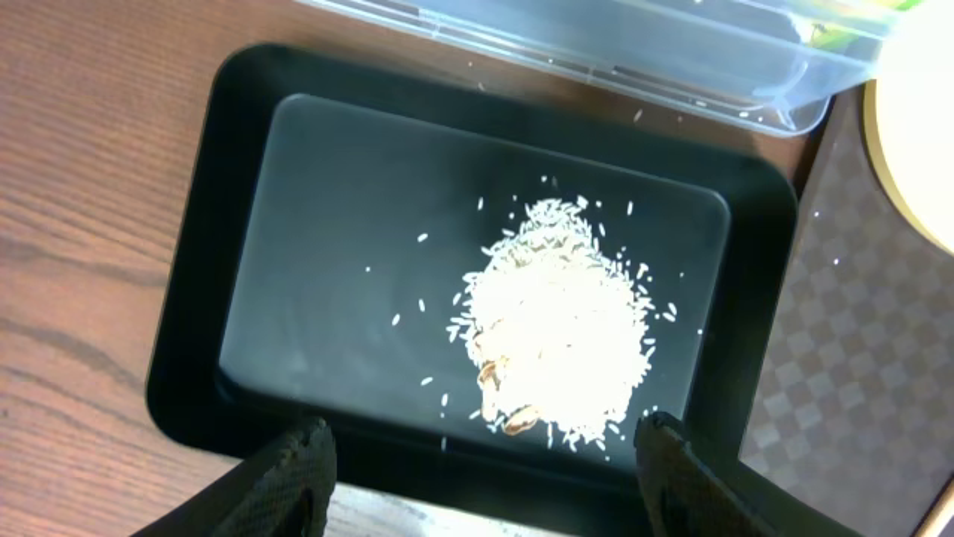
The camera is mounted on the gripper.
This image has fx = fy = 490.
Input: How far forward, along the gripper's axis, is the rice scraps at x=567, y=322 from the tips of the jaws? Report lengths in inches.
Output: 5.7 inches
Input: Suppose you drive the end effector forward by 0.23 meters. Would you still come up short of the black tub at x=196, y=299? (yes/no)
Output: no
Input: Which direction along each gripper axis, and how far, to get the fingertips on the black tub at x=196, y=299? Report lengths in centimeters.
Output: left by 13.6 centimeters; down by 4.2 centimeters; forward by 13.0 centimeters
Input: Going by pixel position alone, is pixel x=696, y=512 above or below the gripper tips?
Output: below
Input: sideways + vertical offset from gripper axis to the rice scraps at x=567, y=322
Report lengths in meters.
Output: right by 0.046 meters; down by 0.064 meters
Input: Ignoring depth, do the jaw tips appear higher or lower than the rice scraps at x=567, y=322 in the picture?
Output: lower
